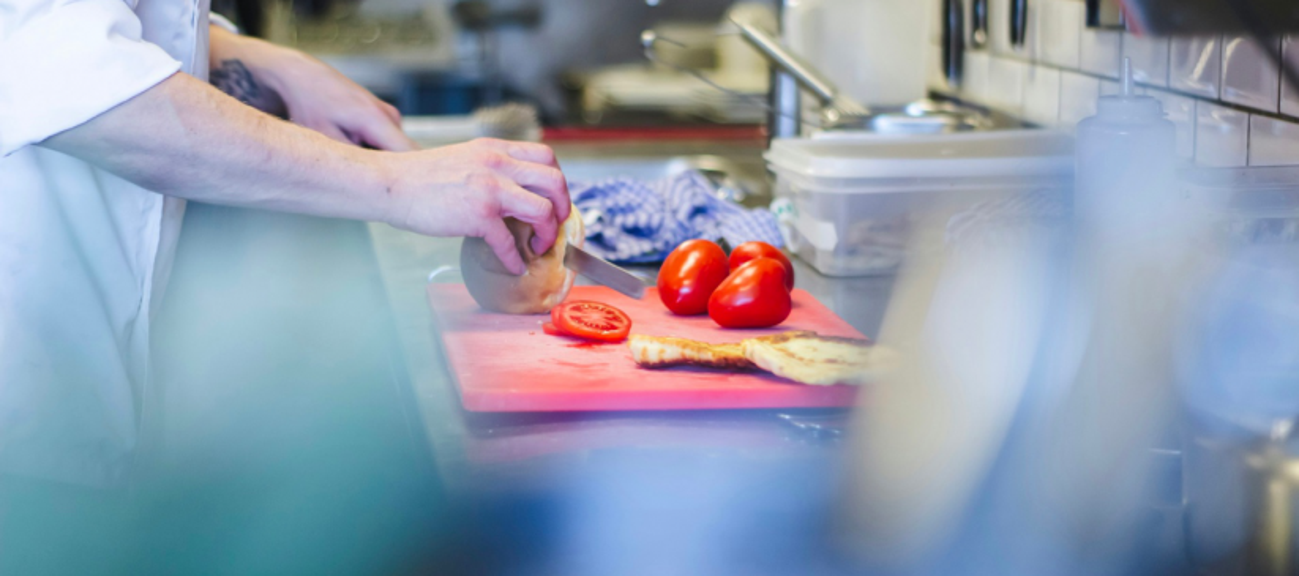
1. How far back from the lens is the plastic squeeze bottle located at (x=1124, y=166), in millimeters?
approx. 1248 millimeters
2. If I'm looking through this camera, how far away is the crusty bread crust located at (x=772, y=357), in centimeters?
approx. 120.2 centimeters
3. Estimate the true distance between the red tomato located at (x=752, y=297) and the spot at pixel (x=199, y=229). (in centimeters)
approx. 61.6 centimeters
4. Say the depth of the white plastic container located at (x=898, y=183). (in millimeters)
approx. 1560 millimeters
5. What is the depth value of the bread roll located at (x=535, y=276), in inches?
approx. 54.8 inches
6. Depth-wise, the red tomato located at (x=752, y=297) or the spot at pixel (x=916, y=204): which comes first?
the red tomato located at (x=752, y=297)
